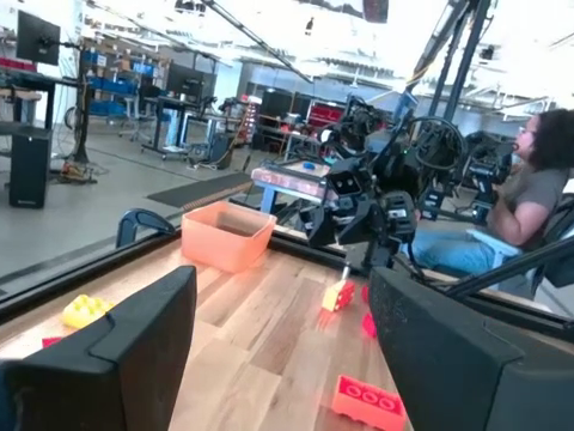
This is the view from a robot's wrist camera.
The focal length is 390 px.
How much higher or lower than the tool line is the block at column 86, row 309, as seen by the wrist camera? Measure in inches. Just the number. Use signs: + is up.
-7.0
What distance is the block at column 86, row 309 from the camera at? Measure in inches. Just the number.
16.3
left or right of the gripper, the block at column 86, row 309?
left
